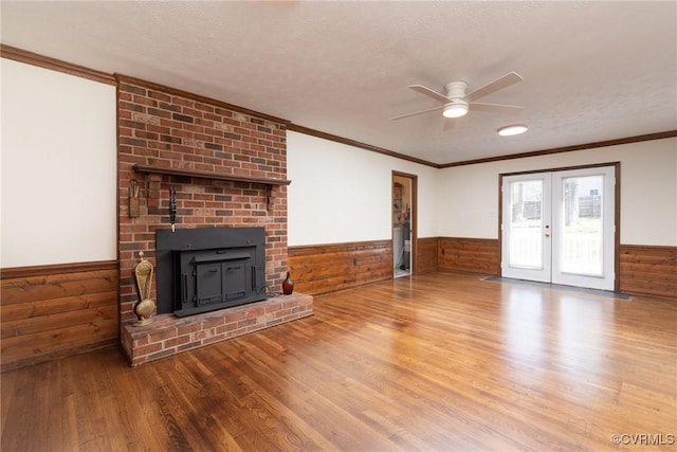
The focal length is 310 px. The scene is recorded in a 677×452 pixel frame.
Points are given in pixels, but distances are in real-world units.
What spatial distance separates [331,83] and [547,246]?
16.3 feet

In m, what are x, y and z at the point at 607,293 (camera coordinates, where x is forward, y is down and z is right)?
(4.79, 1.04, 4.15)

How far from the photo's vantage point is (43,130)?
250cm

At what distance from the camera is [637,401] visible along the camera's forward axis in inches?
76.0

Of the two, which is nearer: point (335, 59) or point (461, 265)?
point (335, 59)

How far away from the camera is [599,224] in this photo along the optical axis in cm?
508

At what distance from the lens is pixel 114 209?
282cm

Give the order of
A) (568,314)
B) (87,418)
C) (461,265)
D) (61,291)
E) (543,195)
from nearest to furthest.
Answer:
(87,418) < (61,291) < (568,314) < (543,195) < (461,265)

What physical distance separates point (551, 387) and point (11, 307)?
396 cm

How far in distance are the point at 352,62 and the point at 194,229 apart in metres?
2.20

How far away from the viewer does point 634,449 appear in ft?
5.04

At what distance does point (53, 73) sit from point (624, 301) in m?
6.96

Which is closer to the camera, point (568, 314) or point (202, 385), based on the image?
point (202, 385)

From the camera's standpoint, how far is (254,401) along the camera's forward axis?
196 centimetres

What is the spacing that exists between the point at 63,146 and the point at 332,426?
2990mm

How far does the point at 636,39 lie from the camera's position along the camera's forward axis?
7.13 feet

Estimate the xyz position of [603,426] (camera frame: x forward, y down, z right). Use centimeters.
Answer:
(171, 110, 145)

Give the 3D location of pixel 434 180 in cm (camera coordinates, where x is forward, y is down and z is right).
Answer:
(710, -104, 219)

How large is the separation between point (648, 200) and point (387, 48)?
198 inches

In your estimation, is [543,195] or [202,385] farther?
[543,195]

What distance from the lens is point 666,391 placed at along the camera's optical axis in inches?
80.7

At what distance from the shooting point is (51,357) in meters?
2.52

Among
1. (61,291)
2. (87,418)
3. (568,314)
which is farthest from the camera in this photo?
(568,314)
